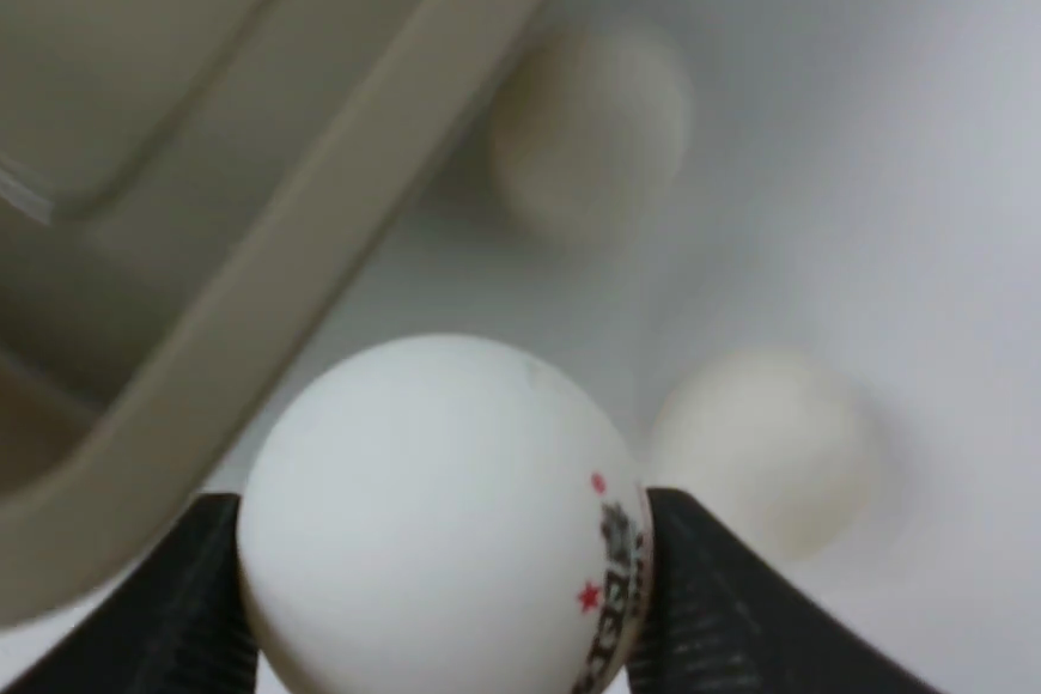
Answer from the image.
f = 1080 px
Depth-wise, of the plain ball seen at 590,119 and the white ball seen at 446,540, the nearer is the white ball.
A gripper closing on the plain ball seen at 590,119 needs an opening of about 4.5 centimetres.
